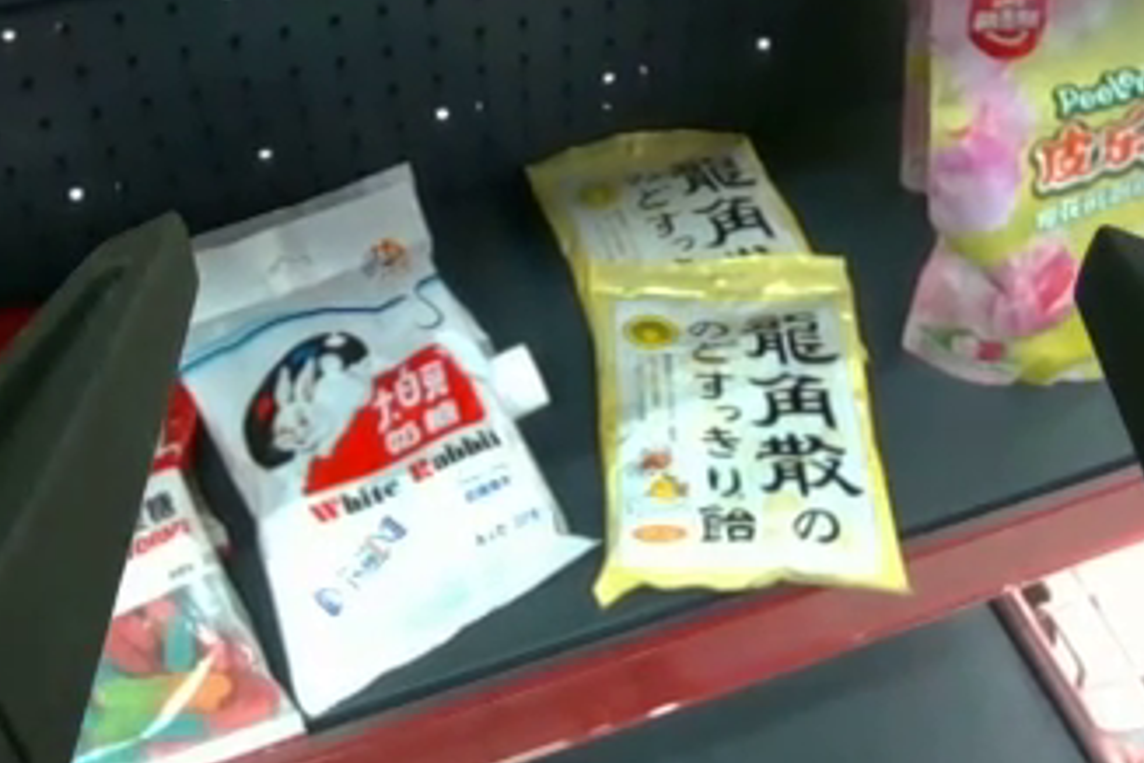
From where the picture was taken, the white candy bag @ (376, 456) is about 0.50 metres away.
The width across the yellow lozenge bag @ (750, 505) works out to 0.12 metres.
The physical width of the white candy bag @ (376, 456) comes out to 0.12 metres.
